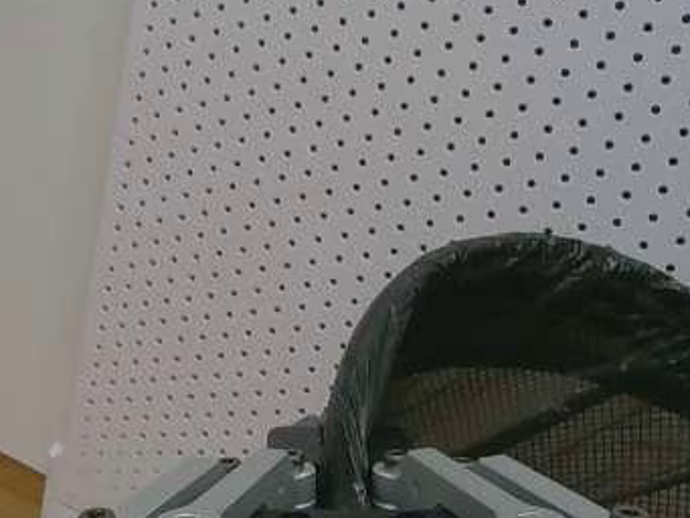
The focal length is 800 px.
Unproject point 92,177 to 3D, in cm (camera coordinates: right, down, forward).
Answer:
(-20.3, -6.6, 63.0)

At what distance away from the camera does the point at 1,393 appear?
0.715 m

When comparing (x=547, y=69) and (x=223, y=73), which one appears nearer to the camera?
(x=547, y=69)

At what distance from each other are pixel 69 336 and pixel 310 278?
261 millimetres

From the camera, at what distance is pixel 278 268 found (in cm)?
53.6

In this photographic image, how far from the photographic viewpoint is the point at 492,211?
478 mm

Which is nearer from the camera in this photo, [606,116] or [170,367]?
[606,116]

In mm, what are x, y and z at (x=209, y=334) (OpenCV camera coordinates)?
(-97, 54, 567)

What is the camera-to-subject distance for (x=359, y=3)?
484 mm

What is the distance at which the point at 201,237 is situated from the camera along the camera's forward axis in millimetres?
555

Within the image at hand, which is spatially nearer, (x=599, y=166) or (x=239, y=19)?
(x=599, y=166)

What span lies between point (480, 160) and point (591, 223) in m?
0.072

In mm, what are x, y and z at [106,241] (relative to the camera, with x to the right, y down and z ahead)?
(-179, -13, 589)

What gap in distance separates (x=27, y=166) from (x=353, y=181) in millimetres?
310

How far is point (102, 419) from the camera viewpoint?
61.9cm

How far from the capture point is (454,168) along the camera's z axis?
0.480 metres

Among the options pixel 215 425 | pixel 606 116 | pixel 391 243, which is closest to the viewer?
pixel 606 116

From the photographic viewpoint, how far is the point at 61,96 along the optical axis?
628 mm

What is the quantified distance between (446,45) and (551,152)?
0.286 ft

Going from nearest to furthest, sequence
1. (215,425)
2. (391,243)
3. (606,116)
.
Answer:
(606,116), (391,243), (215,425)

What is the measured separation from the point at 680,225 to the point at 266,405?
0.291 meters

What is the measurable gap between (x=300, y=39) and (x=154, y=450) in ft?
1.068

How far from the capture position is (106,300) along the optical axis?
0.598 m
